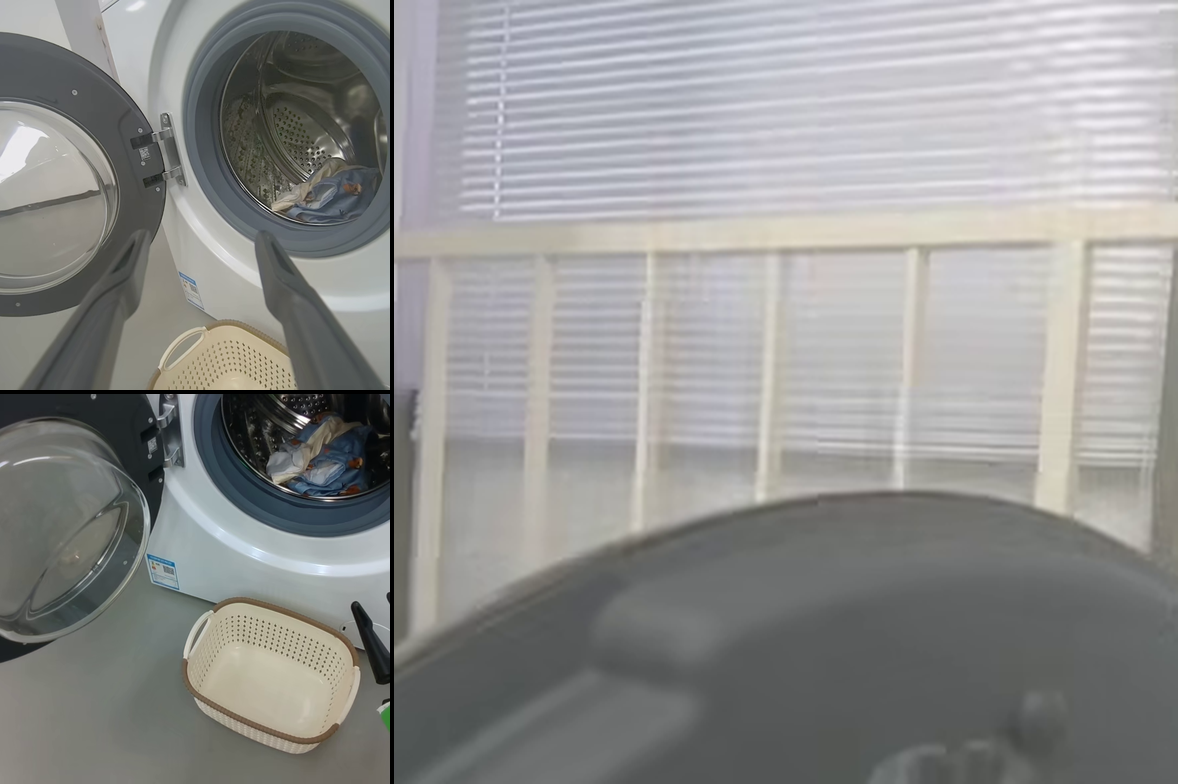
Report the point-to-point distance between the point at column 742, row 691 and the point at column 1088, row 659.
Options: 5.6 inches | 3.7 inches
3.7 inches
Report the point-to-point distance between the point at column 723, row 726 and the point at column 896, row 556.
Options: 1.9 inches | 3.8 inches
1.9 inches
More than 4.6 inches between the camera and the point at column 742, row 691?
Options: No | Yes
Yes
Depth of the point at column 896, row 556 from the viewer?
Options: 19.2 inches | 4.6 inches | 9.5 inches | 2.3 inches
9.5 inches
